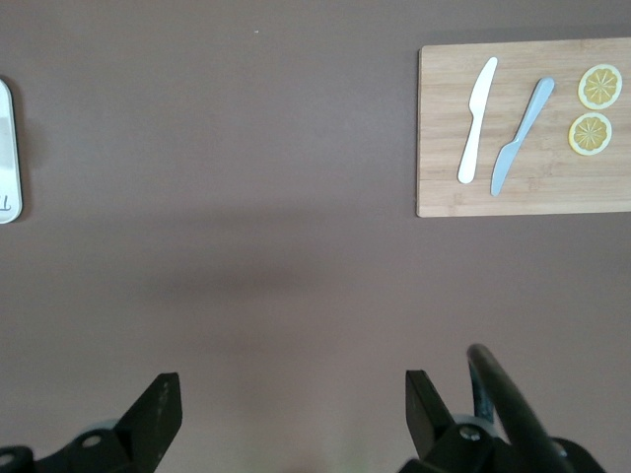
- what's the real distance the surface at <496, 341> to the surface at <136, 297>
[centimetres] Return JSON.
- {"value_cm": 58.4}
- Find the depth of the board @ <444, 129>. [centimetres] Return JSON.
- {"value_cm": 53.8}
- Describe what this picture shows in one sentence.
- A wooden board with two knives and two lemon slices lies on a plain grey surface, with a white object at the left edge and black gripper parts at the bottom.
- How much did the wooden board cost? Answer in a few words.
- Can't tell from the photo.
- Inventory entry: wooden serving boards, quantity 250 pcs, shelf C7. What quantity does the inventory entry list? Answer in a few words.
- 250 pcs
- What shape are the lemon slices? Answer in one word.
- Round
